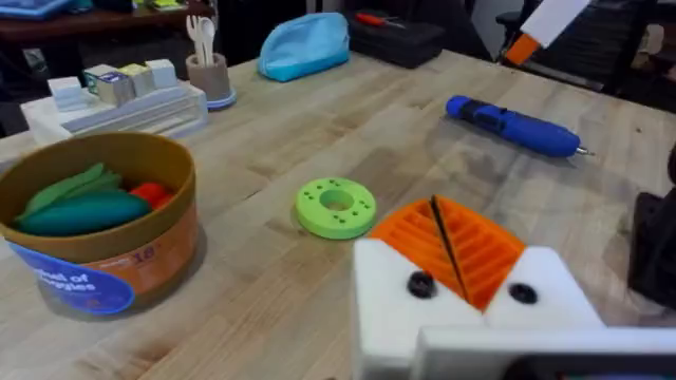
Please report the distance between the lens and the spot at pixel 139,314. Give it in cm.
31.3
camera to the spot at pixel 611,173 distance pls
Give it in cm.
55.8
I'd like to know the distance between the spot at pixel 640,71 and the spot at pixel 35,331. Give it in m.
2.455
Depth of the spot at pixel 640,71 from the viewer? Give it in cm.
188.6
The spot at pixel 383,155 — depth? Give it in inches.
21.3
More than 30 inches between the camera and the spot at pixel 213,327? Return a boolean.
False
